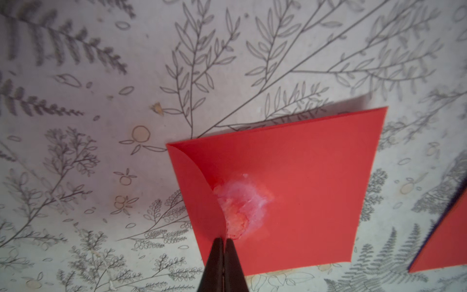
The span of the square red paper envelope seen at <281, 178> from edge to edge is 11 centimetres.
